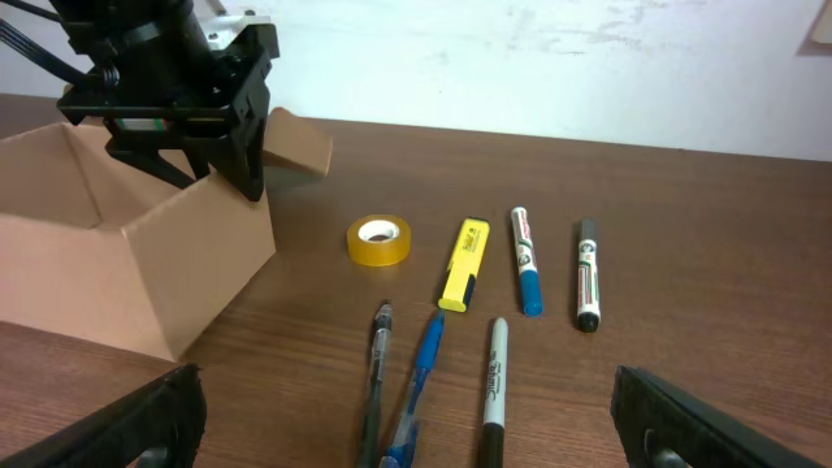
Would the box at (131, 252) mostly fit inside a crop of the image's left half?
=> Yes
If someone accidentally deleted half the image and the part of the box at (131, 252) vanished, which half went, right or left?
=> Left
